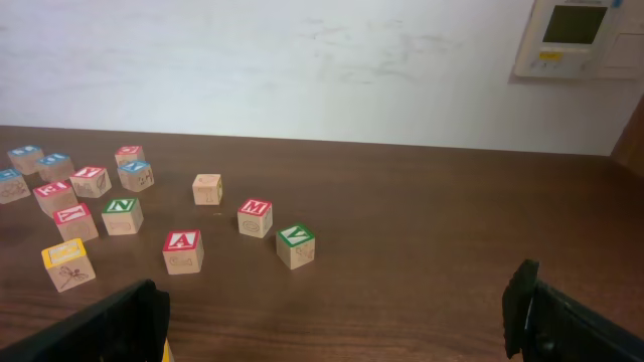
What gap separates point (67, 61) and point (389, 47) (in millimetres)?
551

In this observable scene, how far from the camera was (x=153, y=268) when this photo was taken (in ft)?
1.07

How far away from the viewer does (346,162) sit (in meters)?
0.55

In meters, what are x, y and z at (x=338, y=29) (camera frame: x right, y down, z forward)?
(0.031, -0.245, 0.528)

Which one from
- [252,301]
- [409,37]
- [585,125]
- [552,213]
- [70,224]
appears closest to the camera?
[252,301]

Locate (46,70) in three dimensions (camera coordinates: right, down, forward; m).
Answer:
(-0.477, -0.192, 0.566)

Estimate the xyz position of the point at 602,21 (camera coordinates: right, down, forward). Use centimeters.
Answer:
(44.1, -24.8, 50.5)

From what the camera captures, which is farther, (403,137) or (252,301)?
(403,137)

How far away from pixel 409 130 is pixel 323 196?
254 mm

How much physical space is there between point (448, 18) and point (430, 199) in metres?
0.29

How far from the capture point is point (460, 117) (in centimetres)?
59.9

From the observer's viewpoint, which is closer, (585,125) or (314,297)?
(314,297)

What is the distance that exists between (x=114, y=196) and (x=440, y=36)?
1.788ft

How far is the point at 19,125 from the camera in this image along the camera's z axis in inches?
24.33

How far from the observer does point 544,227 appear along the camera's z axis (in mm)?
418

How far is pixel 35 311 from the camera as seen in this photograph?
0.28 meters

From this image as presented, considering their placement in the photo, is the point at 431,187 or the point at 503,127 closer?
the point at 431,187

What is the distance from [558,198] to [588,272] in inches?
6.48

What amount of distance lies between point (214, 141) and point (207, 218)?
0.784 feet

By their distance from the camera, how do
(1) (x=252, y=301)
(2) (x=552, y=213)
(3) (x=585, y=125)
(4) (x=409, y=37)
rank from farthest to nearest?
(3) (x=585, y=125)
(4) (x=409, y=37)
(2) (x=552, y=213)
(1) (x=252, y=301)

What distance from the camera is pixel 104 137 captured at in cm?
59.3

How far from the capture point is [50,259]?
0.29 meters

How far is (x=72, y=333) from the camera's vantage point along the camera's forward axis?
0.200ft
